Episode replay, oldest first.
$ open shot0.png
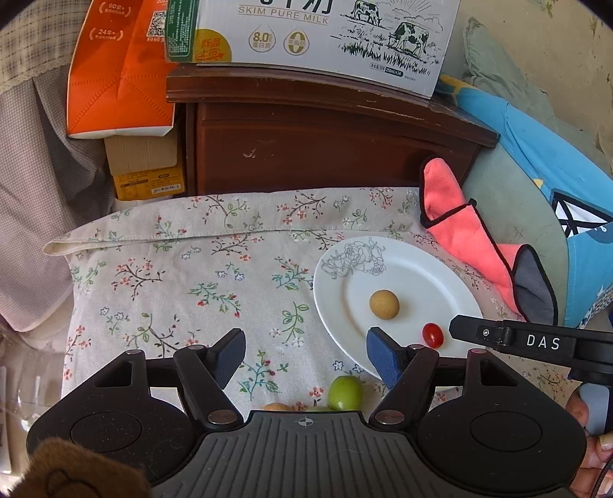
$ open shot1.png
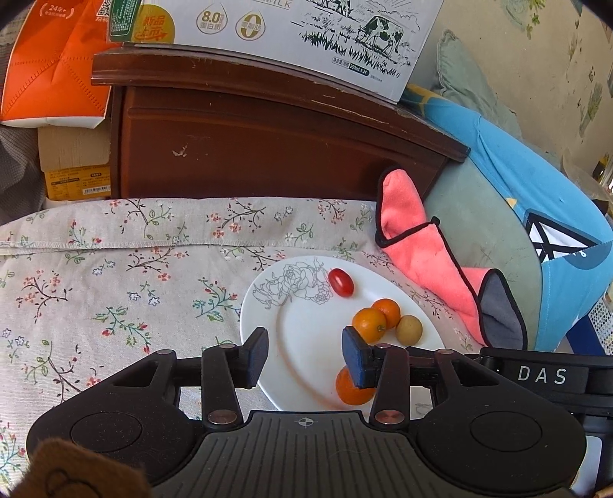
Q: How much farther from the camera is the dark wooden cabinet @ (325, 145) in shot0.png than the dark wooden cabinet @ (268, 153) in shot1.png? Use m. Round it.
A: 0.05 metres
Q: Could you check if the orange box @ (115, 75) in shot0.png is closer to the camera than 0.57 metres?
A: yes
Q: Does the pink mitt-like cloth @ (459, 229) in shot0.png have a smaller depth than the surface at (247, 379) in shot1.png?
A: no
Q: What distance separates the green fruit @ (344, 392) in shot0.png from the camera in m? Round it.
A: 0.19 metres
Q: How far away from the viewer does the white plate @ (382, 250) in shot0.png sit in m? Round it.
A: 0.34 metres
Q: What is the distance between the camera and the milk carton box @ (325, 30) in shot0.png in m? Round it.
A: 0.26 metres
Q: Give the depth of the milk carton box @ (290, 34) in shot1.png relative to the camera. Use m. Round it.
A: 0.23 metres
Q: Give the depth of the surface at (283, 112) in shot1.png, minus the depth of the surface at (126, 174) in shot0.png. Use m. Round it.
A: -0.14 metres
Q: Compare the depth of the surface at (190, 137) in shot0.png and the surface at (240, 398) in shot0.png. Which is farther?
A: the surface at (190, 137) in shot0.png
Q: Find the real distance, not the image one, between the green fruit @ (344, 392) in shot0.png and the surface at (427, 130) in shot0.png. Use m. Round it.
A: 0.35 metres
